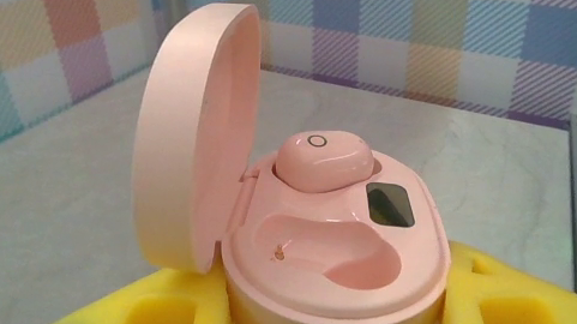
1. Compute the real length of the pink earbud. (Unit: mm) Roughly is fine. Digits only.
20
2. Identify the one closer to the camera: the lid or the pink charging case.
lid
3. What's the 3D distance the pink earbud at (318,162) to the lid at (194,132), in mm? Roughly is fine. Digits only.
40
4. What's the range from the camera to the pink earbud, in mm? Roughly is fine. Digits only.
94
